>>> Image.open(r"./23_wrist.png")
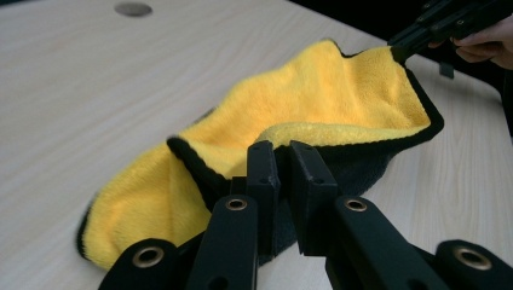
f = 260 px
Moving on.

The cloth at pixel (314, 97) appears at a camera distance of 0.275 m.
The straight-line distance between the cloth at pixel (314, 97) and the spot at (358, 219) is 0.223 m.
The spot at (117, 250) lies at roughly 0.151 m from the camera.
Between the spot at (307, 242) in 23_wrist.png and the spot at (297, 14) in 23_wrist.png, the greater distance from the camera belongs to the spot at (297, 14) in 23_wrist.png.
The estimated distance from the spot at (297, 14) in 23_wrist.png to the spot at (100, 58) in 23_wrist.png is 0.334 m.
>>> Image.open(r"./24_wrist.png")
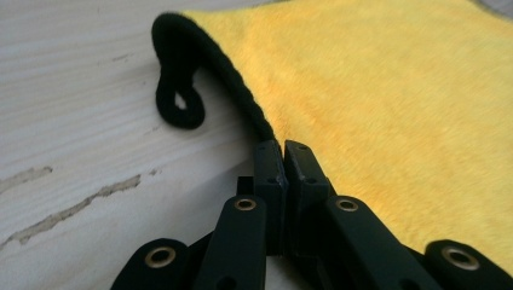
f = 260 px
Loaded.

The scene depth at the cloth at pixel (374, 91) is 0.181 m.
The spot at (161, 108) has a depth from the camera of 0.143 m.
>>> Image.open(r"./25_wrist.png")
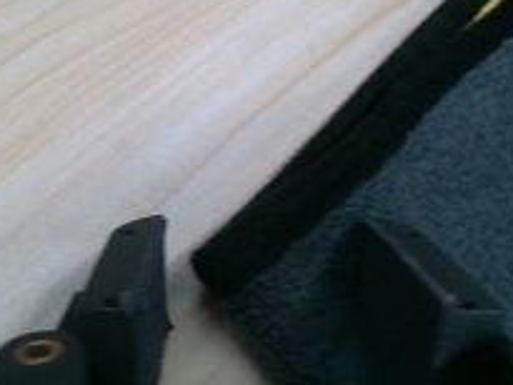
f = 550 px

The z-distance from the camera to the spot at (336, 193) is 0.101 m.
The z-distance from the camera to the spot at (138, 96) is 0.135 m.
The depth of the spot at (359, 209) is 0.102 m.
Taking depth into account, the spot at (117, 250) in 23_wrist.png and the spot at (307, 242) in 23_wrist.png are 0.124 m apart.
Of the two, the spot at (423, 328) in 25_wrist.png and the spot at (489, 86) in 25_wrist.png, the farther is the spot at (489, 86) in 25_wrist.png.
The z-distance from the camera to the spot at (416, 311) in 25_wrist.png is 0.076 m.
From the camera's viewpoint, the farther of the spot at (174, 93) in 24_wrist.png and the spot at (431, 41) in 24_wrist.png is the spot at (431, 41) in 24_wrist.png.
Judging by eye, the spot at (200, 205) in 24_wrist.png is 0.119 m from the camera.
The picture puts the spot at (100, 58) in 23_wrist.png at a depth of 0.284 m.
